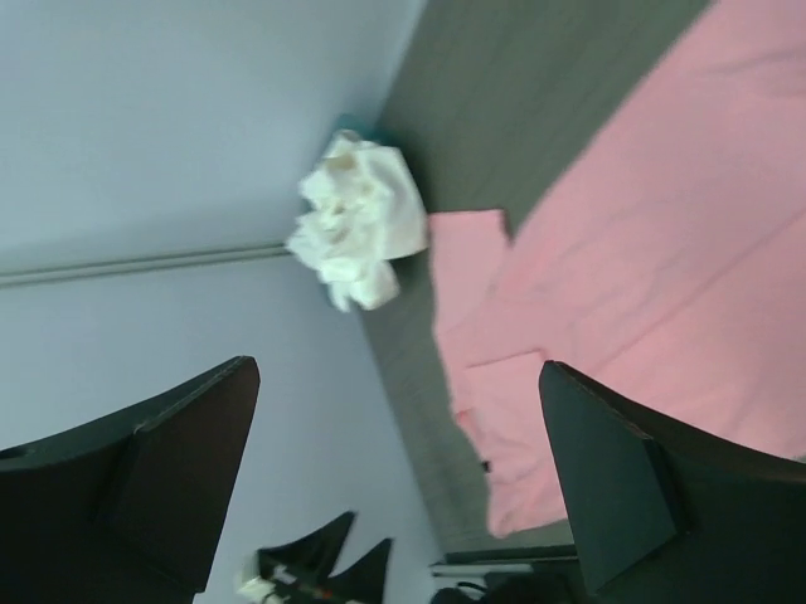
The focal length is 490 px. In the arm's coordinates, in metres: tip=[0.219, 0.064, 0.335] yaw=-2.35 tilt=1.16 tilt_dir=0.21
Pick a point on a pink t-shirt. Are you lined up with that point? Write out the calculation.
Pink t-shirt: at (652, 276)
Spot straight below the gripper: right of the picture
Gap right in the picture ~ -0.144 m
Gap up in the picture ~ -0.055 m
Picture right, in the arm's axes = (cos(yaw), sin(yaw)) = (cos(-2.35), sin(-2.35)) = (-0.703, -0.711)
Picture up, in the arm's axes = (-sin(yaw), cos(yaw)) = (0.711, -0.703)
Move = gap right * picture right + gap up * picture up = -0.144 * (-0.703, -0.711) + (-0.055) * (0.711, -0.703) = (0.062, 0.141) m
New position = tip + move = (0.219, 0.064) + (0.062, 0.141) = (0.281, 0.205) m
Distance to move = sqrt(0.062**2 + 0.141**2) = 0.154 m
Lined up (within 0.02 m)? 0.154 >= 0.02, so no
